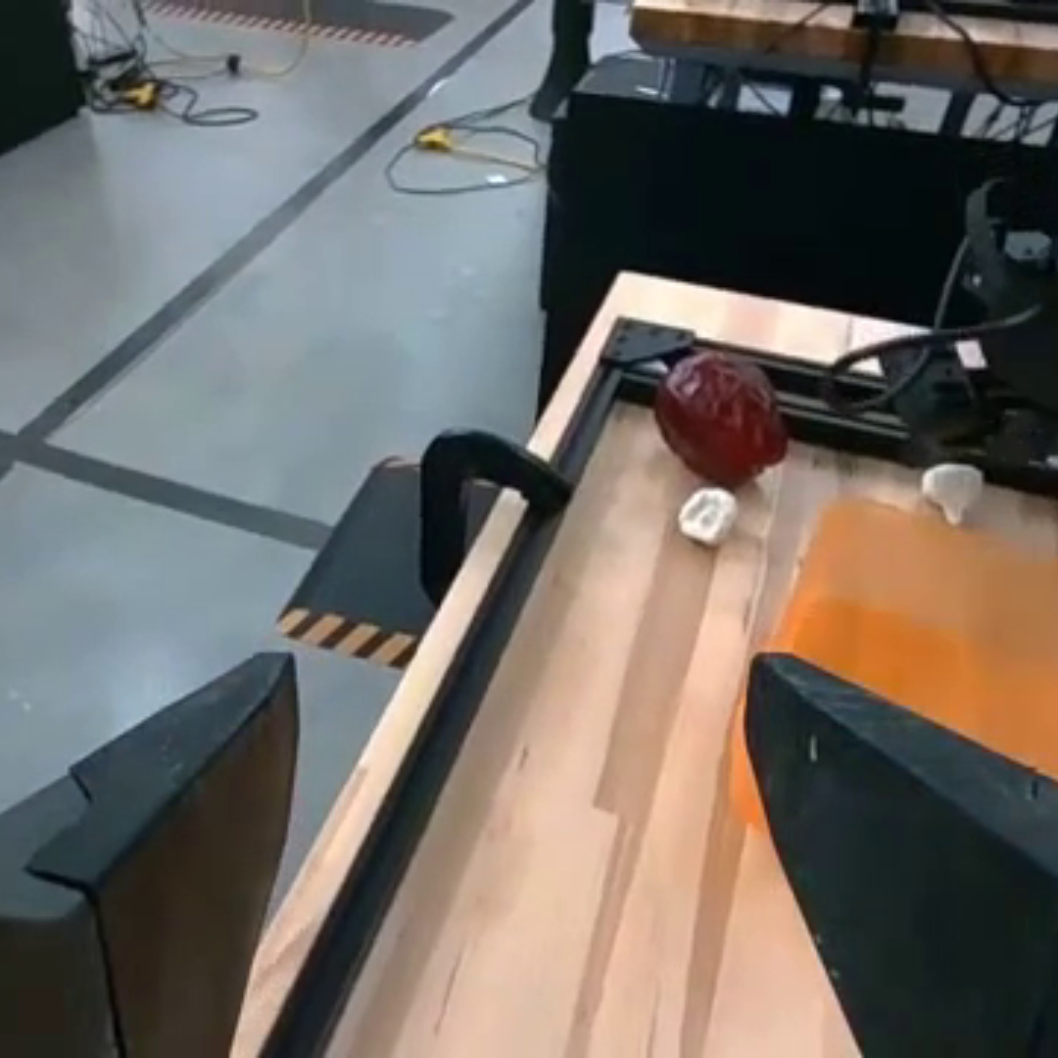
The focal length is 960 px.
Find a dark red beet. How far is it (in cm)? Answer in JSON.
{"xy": [718, 412], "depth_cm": 58.8}
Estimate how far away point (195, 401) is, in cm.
213.9
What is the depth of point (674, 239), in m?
1.617
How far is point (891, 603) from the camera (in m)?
0.543
